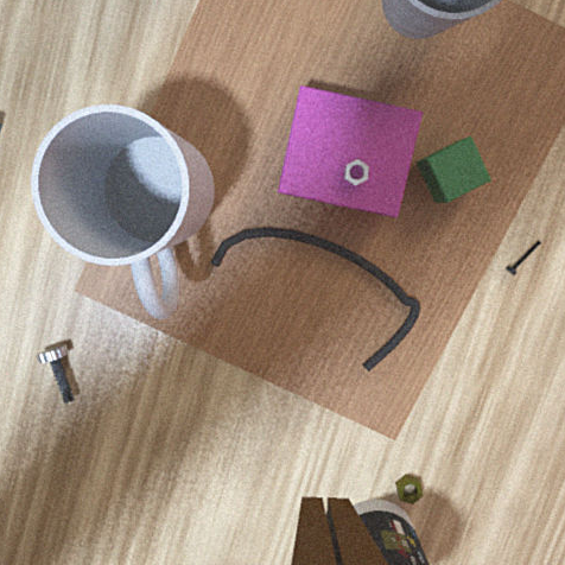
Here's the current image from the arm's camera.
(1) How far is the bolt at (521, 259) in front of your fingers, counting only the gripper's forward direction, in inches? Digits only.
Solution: 11.1
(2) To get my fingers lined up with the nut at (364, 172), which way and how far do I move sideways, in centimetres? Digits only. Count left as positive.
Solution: -4.2
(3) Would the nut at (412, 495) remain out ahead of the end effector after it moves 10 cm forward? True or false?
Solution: True
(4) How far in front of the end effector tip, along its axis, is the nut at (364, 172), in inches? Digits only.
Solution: 9.8
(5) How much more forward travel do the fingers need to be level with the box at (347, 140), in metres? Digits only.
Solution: 0.255
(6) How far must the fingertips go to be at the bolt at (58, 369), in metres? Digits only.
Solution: 0.319
